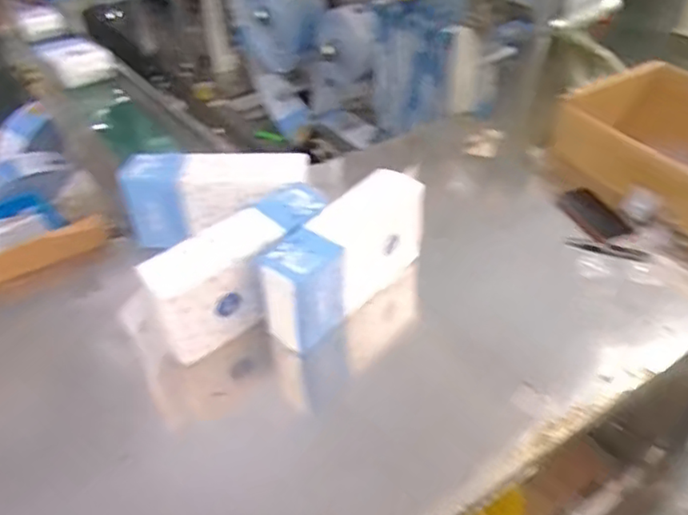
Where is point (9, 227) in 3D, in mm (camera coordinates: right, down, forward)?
(-936, -84, 1711)

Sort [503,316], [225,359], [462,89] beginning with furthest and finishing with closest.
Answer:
[462,89], [503,316], [225,359]

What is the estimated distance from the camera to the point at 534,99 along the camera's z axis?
195.7cm

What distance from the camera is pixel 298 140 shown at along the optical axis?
2622 mm

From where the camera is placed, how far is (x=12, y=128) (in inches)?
86.50

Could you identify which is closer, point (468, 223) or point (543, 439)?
point (543, 439)

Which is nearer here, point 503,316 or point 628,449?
point 503,316

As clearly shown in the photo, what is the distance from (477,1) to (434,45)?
1.007 ft

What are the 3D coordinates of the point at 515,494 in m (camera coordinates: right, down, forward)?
(0.360, 0.497, 1.282)

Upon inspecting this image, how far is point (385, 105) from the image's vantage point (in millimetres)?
2284

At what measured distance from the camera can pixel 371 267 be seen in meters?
1.03

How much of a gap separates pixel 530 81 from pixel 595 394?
1280 mm

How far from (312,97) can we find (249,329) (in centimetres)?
186.8

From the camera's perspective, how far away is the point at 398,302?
112.4 centimetres

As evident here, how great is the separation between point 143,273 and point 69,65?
1.36 meters

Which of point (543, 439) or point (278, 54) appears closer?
point (543, 439)

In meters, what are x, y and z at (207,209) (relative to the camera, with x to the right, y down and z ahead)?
(-0.248, -0.086, 1.111)

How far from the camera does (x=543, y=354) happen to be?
1.09m

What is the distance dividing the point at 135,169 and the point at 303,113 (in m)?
1.78

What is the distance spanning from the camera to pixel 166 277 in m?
0.87

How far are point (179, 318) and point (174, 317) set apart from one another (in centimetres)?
1.0

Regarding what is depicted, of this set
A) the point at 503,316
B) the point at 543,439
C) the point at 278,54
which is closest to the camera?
the point at 543,439

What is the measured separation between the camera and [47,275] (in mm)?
1120
